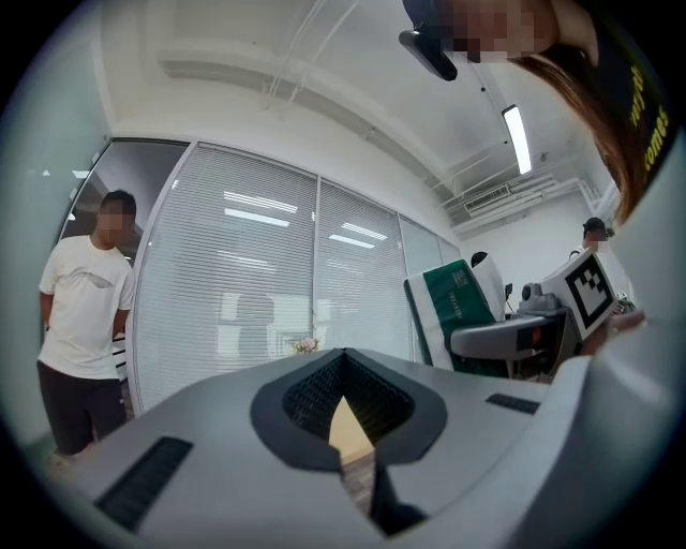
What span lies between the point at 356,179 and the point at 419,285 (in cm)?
177.0

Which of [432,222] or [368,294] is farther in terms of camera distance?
[432,222]

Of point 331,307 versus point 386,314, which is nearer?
point 331,307

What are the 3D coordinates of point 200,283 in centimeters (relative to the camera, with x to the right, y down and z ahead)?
(-77.5, 6.2, 71.1)

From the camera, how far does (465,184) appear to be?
2.566 meters

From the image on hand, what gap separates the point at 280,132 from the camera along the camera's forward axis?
117.8 centimetres

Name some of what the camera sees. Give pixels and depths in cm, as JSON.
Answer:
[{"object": "packet", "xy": [456, 305], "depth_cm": 13.4}]

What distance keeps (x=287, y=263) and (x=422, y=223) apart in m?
2.042

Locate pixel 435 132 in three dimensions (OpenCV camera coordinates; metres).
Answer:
(1.294, -1.969, 1.658)

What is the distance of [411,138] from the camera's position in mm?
1744

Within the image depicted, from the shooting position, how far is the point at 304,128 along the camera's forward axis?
1360 millimetres

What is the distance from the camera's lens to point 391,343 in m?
1.345

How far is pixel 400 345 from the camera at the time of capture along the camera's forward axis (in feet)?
4.585

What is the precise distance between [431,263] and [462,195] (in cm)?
204.1

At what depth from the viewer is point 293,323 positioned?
0.948 metres

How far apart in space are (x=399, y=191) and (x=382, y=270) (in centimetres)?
133.3

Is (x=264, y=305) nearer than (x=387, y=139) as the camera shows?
Yes

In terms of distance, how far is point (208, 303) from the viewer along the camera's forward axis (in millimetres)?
714
